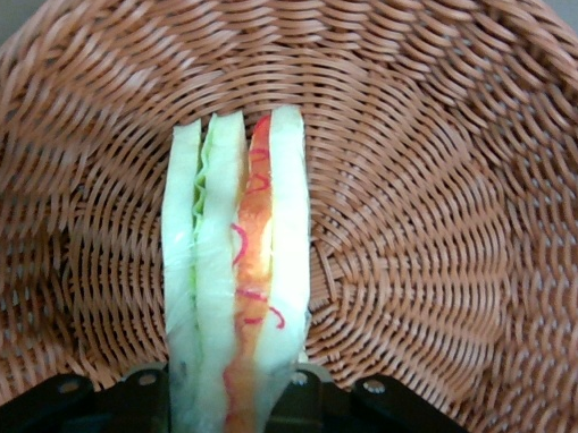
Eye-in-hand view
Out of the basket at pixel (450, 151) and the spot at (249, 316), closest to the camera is the spot at (249, 316).
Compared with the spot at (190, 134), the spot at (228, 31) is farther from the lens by 1.0 in.
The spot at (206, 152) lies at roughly 5.9 in from the camera.
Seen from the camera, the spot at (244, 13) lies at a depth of 7.2 in.
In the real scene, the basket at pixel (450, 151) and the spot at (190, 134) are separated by 4.9 in, point to point.
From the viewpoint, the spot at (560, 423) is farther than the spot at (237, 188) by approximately 2.2 in.
